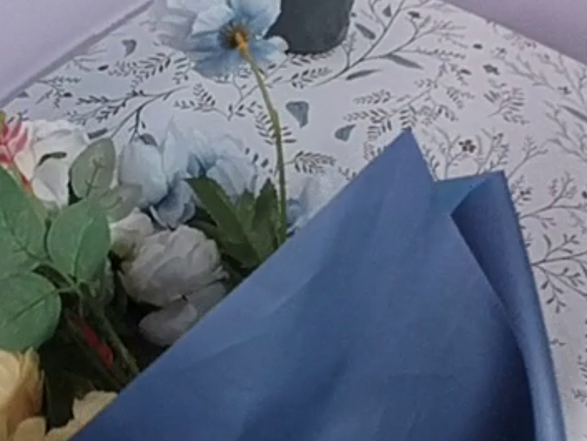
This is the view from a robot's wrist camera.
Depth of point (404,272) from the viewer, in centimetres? Roughly 17.5 centimetres
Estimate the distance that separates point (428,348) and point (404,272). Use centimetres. Roughly 3.0 centimetres
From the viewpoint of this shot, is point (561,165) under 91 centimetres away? Yes
